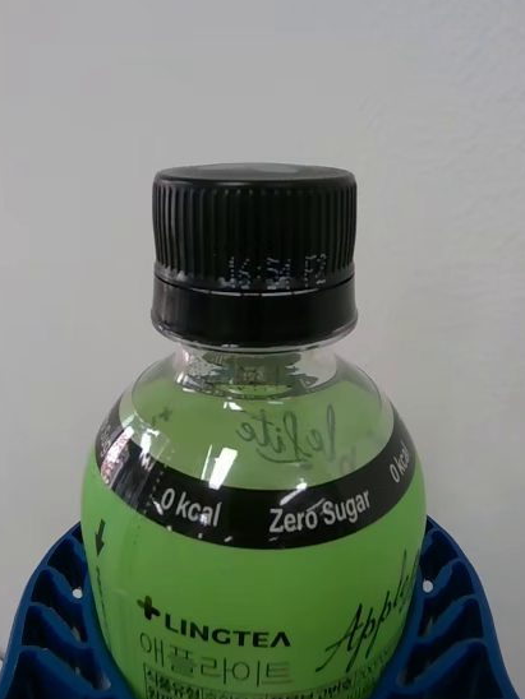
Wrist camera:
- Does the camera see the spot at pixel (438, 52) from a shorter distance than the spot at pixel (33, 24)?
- Yes.
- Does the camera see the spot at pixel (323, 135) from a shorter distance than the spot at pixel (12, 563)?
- Yes.
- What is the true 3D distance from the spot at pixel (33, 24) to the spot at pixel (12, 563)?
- 47.6 cm.
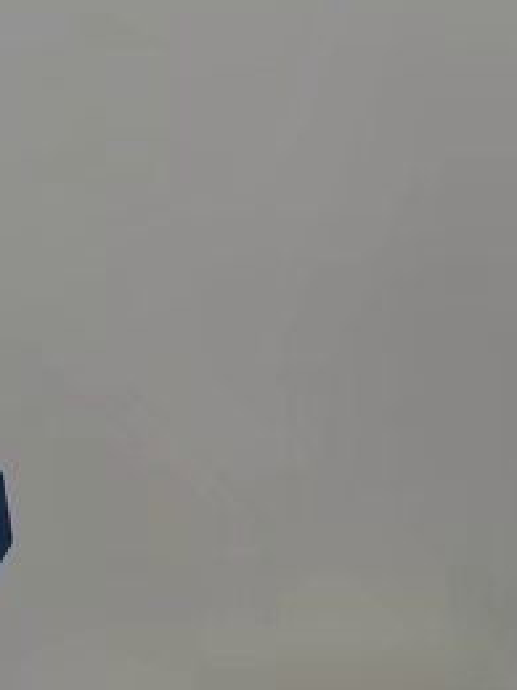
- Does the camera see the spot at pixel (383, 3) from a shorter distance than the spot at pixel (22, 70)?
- Yes.
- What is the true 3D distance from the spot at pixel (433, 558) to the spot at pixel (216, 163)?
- 14.3 cm.
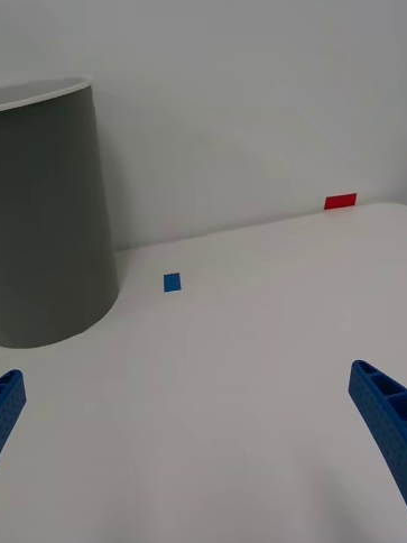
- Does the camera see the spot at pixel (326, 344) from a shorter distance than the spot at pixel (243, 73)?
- Yes.
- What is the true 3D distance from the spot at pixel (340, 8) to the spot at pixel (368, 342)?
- 37.4 cm.
